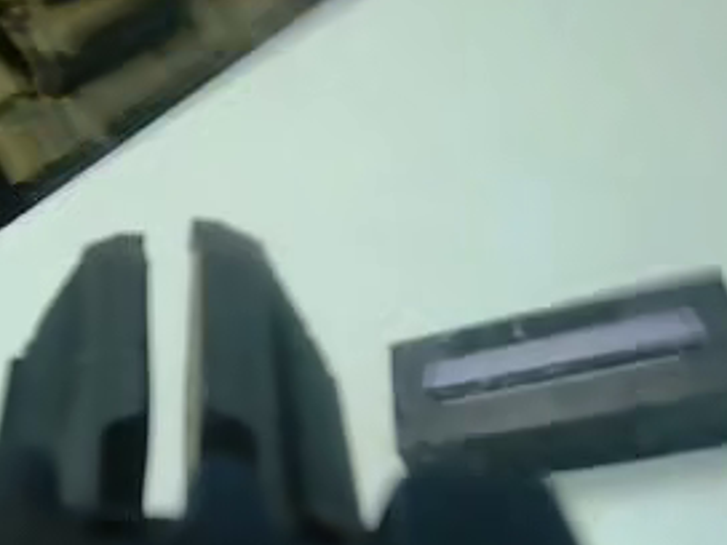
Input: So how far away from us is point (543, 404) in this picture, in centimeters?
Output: 27.7 centimeters.
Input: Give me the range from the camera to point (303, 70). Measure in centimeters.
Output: 63.9 centimeters.
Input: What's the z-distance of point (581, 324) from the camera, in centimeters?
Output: 29.7 centimeters.
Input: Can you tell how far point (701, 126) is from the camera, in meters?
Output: 0.416 meters.
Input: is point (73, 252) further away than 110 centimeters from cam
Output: No.
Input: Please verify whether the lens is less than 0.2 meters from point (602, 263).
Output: No.
